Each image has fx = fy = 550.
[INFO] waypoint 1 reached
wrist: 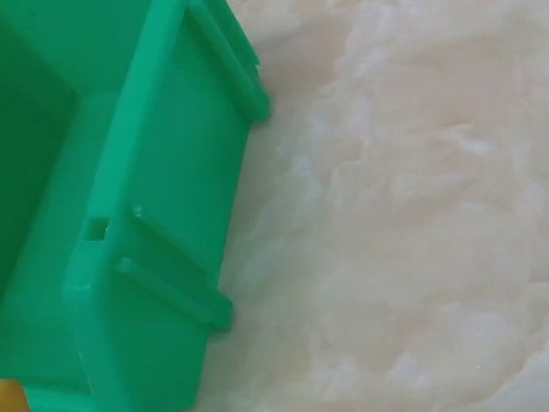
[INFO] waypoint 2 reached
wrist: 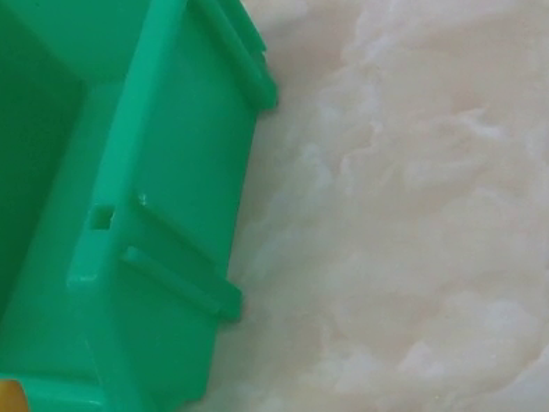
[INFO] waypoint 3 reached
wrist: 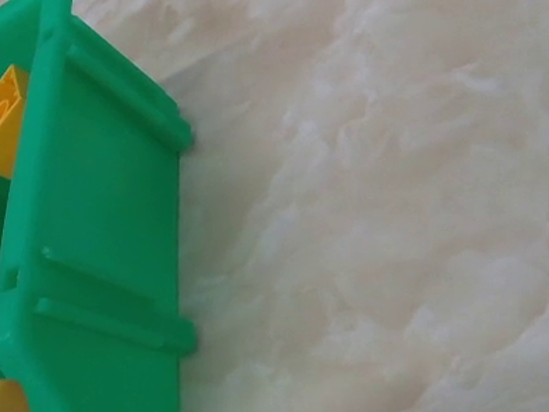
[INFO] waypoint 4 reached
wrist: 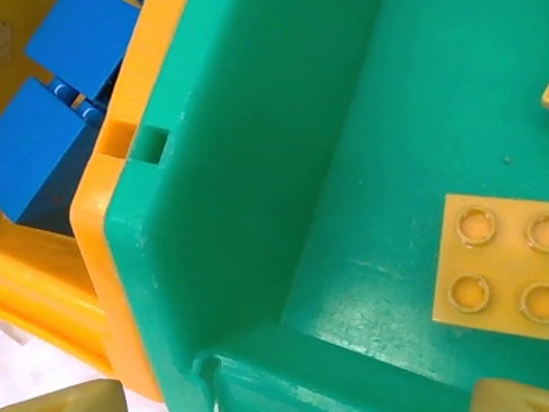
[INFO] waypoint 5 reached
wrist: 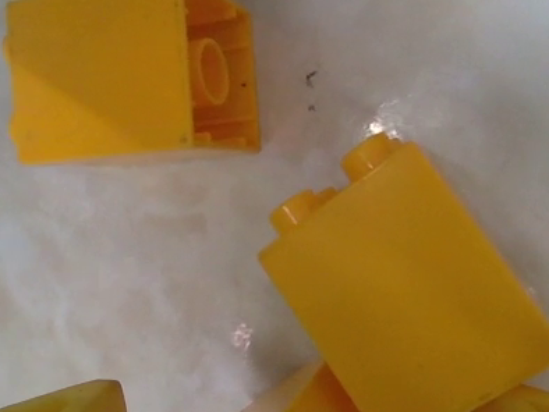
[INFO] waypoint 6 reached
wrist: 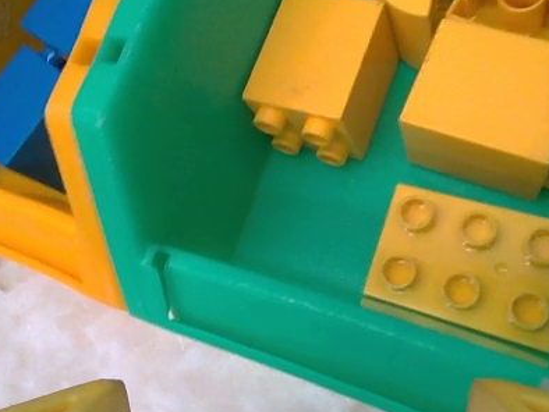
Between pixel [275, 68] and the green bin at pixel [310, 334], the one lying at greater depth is pixel [275, 68].
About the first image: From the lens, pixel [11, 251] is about 10 in away.
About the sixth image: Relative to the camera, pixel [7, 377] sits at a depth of 8 in.
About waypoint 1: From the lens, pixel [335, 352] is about 7 in away.
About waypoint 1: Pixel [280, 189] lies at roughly 9 in from the camera.
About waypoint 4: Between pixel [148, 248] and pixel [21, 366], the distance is 5 in.
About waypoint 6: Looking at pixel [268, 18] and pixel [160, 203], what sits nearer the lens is pixel [160, 203].
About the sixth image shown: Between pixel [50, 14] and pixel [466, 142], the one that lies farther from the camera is pixel [50, 14].
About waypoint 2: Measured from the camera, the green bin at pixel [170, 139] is 6 in away.
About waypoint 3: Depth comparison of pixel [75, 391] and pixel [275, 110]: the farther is pixel [275, 110].
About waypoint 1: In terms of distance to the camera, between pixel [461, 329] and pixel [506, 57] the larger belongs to pixel [506, 57].
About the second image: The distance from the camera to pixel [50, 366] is 8 in.
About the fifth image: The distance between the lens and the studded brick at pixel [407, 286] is 3 in.
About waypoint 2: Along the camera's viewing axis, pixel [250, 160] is 9 in out.
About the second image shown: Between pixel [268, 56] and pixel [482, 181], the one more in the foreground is pixel [482, 181].
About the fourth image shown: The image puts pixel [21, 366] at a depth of 8 in.
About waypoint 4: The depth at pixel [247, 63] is 4 in.
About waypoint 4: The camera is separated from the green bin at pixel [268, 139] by 5 in.
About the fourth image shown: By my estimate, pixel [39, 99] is 7 in from the camera.
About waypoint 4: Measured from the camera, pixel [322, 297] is 6 in away.
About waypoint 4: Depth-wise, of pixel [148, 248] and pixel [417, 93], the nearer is pixel [148, 248].
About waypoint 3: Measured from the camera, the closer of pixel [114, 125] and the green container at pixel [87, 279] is the green container at pixel [87, 279].
